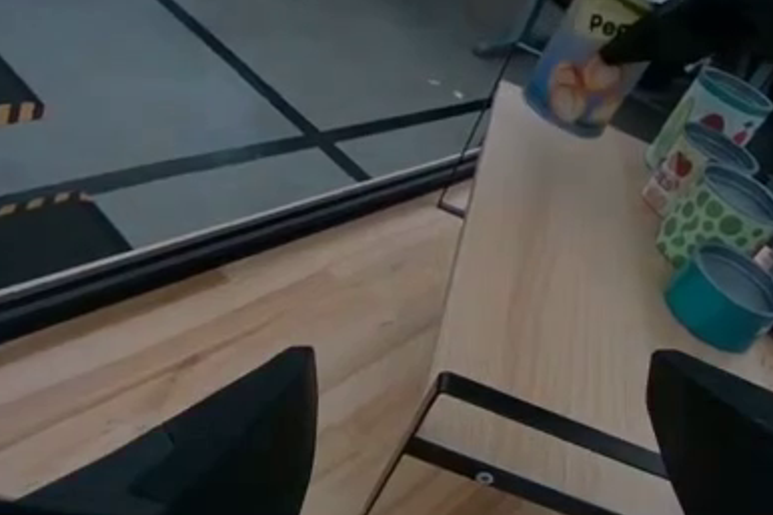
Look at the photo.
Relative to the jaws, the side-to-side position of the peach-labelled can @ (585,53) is 0.087 m to the right.
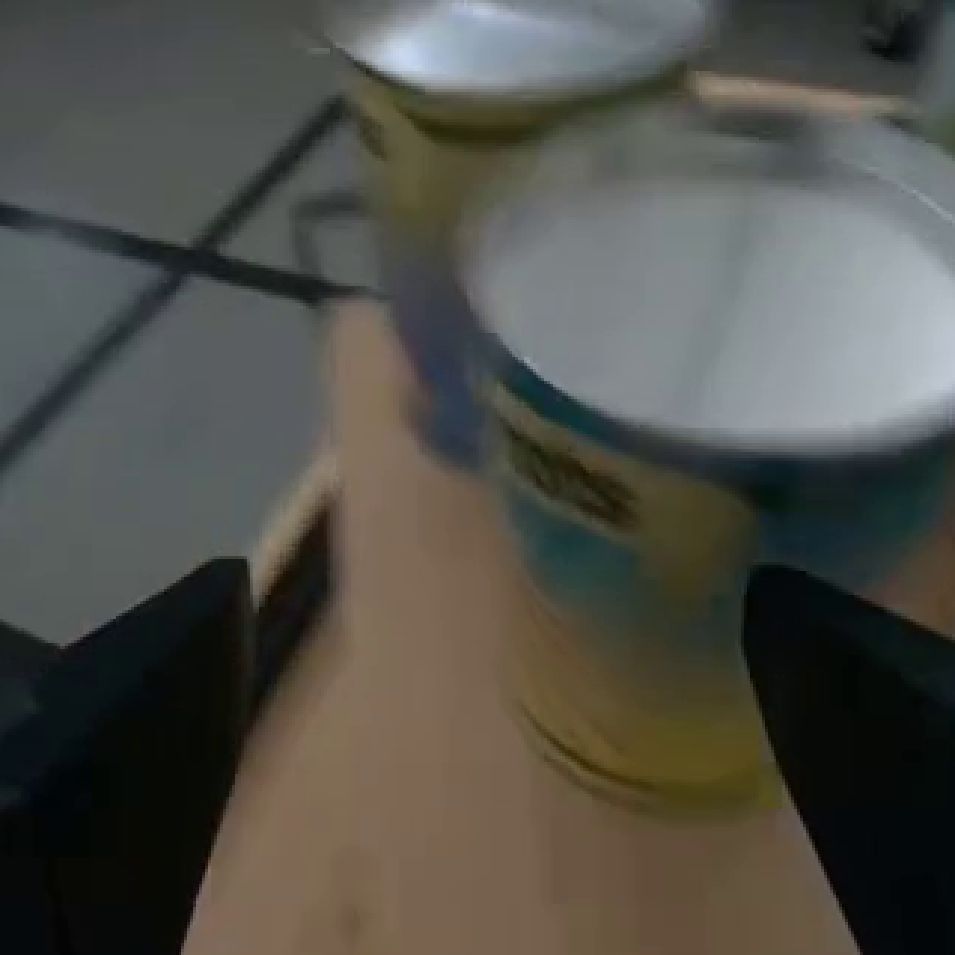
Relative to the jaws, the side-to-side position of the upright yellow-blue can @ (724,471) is 0.022 m to the right.
